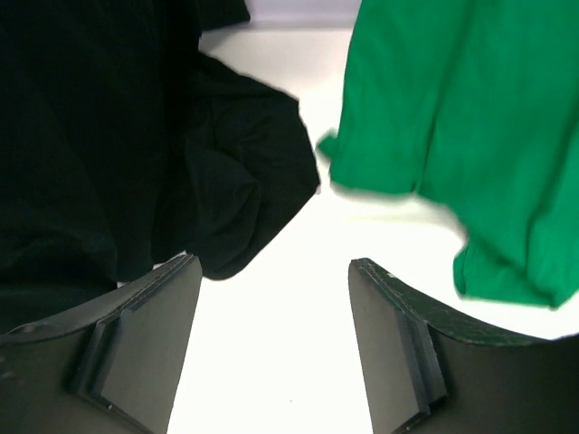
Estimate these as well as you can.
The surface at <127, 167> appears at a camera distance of 14.1 inches.
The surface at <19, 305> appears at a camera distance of 10.7 inches.
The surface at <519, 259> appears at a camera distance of 16.3 inches.
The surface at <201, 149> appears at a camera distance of 18.7 inches.
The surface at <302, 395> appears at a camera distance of 16.9 inches.
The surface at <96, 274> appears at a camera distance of 13.7 inches.
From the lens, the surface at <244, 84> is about 21.0 inches away.
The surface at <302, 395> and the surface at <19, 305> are 12.4 inches apart.
